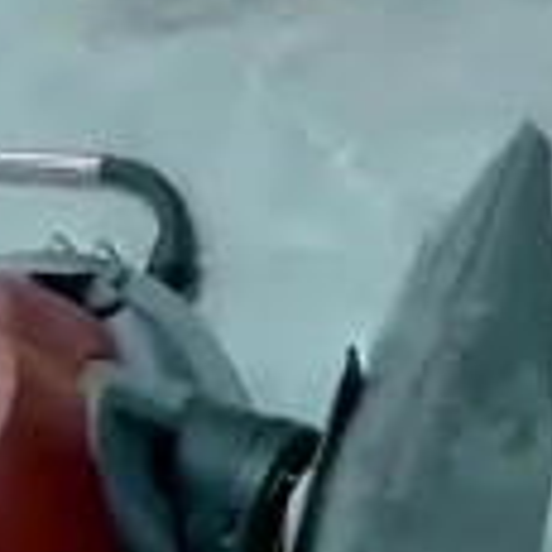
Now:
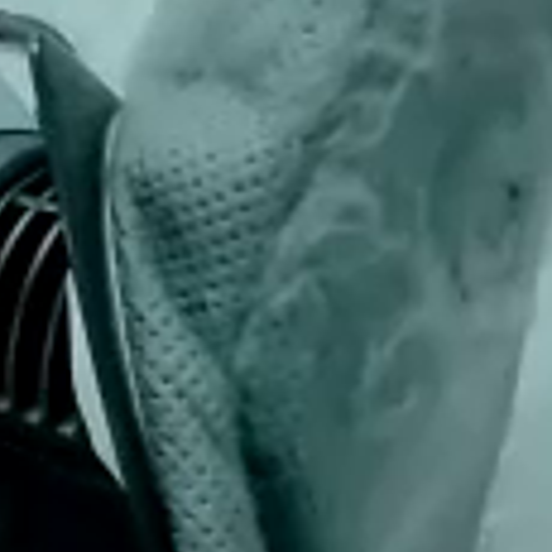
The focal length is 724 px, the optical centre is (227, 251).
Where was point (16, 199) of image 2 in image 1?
[293, 476]
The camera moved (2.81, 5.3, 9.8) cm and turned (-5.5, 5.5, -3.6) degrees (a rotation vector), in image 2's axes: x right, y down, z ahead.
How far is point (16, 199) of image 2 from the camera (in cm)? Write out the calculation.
In image 1: (293, 476)
Lens distortion: small
With the camera's turn undone = (293, 476) rotated by (5.5, -5.5, 3.6) degrees = (211, 403)
Parallax in y = 403 - 199 = 204 px
Pixels from centre = 403 - 251 = 152 px
Depth = (focal length * move down - pixels from centre * move ahead) / parallax = (724 * 5.3 - 152 * 9.8) / 204 = (3837.2 - 1489.6) / 204 = 2347.6 / 204 = 11.5 cm
